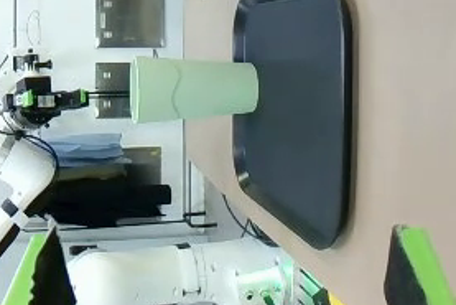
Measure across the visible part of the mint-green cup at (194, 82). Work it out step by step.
True span: about 7.0 cm
Opposite edges: (194, 61), (194, 117)
Span in pixels = 117 - 61 = 56 px
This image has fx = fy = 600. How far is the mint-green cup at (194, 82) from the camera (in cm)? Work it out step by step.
Distance from the camera = focal length * true span / span in pixels = 600 * 7.0 / 56 = 75.0 cm
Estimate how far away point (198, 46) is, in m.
1.131
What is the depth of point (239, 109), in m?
0.775
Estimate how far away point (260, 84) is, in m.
0.751
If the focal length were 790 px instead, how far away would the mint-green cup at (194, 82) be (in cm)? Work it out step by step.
Distance from the camera = focal length * true span / span in pixels = 790 * 7.0 / 56 = 98.8 cm
